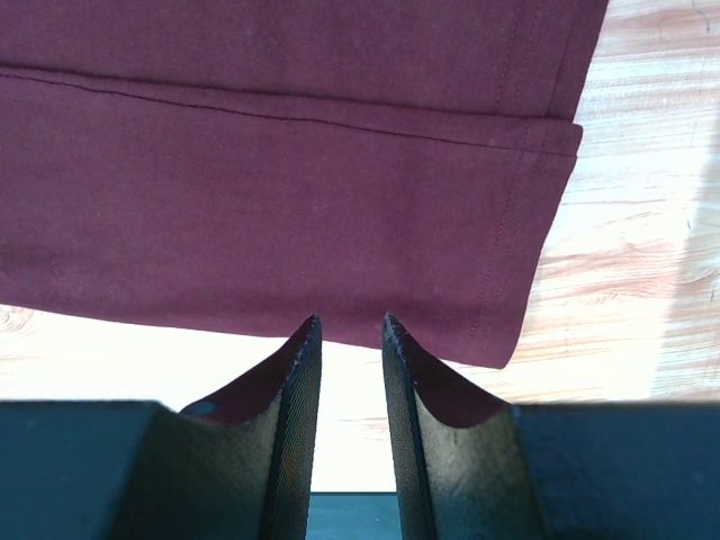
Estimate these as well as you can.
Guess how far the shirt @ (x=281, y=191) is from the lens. About 7.5 inches.
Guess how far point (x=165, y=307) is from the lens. About 9.0 inches.
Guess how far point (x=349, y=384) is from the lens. About 9.6 inches.
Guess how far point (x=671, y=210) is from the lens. About 7.0 inches.
